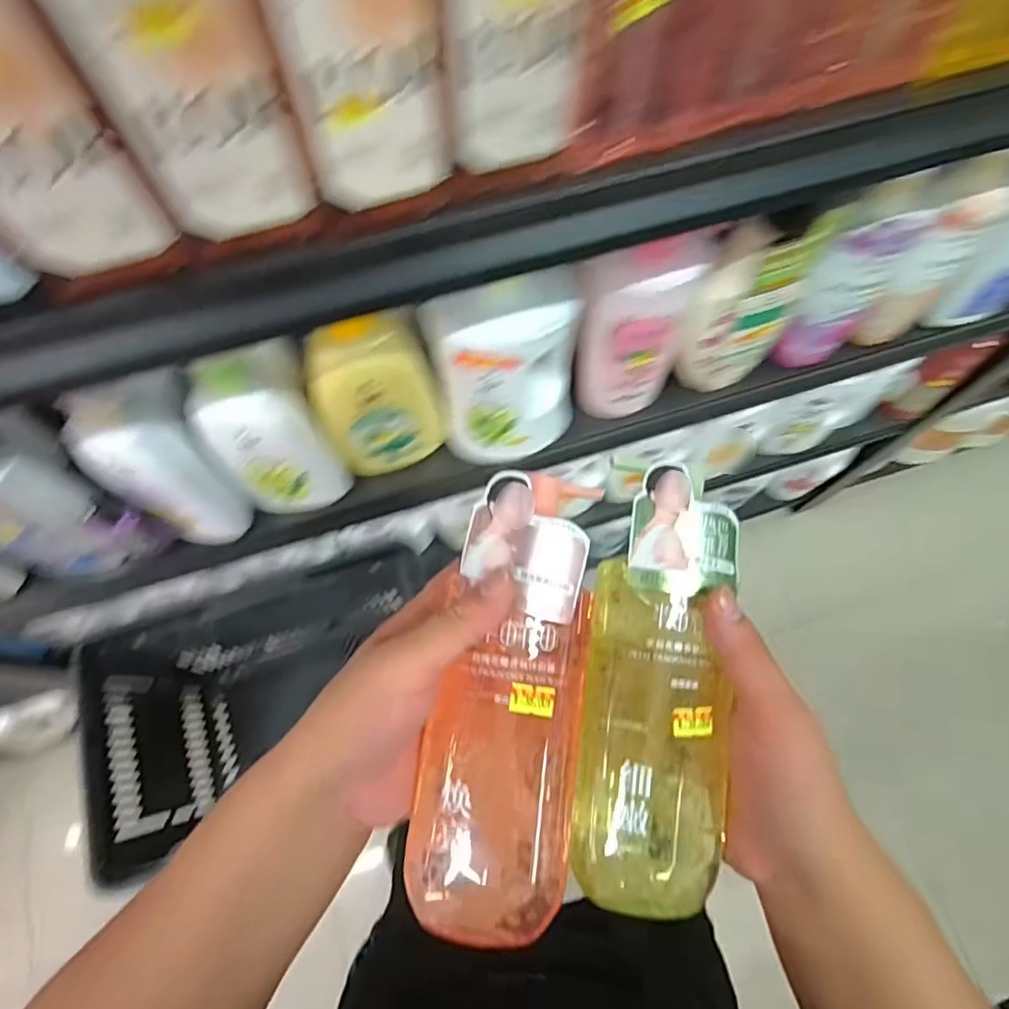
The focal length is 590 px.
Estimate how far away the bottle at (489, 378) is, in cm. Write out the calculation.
Opposite edges: (499, 280), (499, 465)
Actual span: about 17.2 cm
Span in the image = 465 - 280 = 185 px
Depth = focal length * actual span / span in the image = 590 * 17.2 / 185 = 54.9 cm
